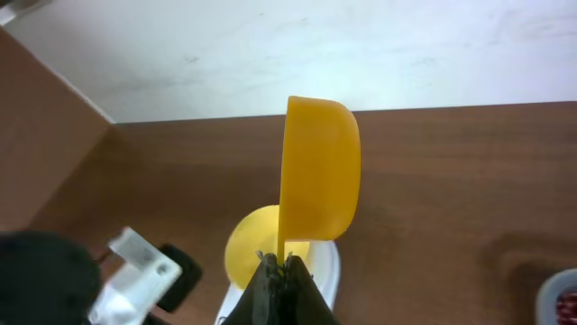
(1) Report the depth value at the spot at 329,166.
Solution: Roughly 100 mm
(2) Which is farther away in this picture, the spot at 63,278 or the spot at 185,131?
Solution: The spot at 185,131
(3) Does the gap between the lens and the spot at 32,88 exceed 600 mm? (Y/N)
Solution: Y
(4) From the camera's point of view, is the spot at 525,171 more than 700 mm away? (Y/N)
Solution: N
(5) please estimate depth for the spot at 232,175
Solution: Roughly 613 mm
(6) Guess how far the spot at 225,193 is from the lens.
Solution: Roughly 587 mm
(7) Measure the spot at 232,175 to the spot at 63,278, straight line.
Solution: Roughly 468 mm
